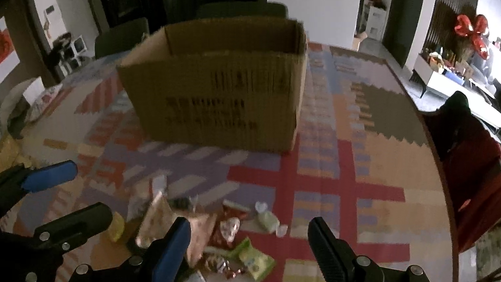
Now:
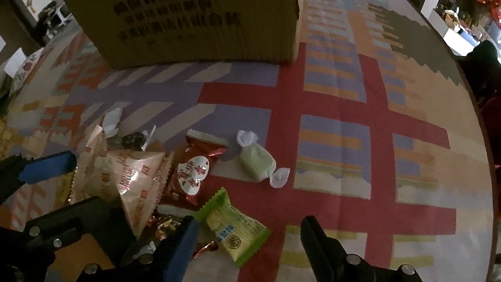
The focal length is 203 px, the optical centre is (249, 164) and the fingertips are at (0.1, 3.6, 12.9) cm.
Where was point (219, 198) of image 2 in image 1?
[246, 243]
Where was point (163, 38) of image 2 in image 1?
[201, 129]
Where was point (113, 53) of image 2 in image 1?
[154, 128]
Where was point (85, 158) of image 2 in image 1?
[150, 213]
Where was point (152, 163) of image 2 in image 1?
[202, 221]
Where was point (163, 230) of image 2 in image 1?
[209, 263]
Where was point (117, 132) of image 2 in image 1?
[167, 195]
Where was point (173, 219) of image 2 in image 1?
[214, 256]
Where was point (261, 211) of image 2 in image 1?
[271, 251]
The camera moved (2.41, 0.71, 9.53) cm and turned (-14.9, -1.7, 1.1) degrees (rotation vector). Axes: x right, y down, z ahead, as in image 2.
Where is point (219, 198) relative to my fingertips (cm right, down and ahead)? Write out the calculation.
In image 1: (246, 243)
Lens distortion: small
Corrected for the turn = (246, 243) rotated by (14.9, 1.7, -1.1) degrees = (253, 187)
Parallax in x = 253 - 219 = 34 px
Pixels from centre = 253 - 249 = 4 px
Depth = (focal length * move right - pixels from centre * move ahead) / parallax = (203 * 2.41 - 4 * 9.53) / 34 = (489.23 - 38.12) / 34 = 451.11 / 34 = 13.3 cm
Right of the camera = (x - centre x) * depth / focal length = (219 - 249) * 13.3 / 203 = -2.0 cm
Down from the camera = (y - centre y) * depth / focal length = (198 - 164) * 13.3 / 203 = 2.2 cm
From the fingertips = (right, down, depth) - fingertips = (-2.0, 2.2, 13.3) - (0.1, 3.6, 12.9) = (-2.1, -1.4, 0.4) cm
Between the fingers? maybe
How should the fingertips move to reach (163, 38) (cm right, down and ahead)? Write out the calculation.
In image 1: (201, 129)
Lens distortion: too large to triangulate
Depth ≈ 15.8 cm
Right of the camera ≈ -8.4 cm
Down from the camera ≈ -12.3 cm
From the fingertips = (right, down, depth) - fingertips = (-8.4, -12.3, 15.8) - (0.1, 3.6, 12.9) = (-8.5, -15.9, 2.9) cm
Between the fingers? no
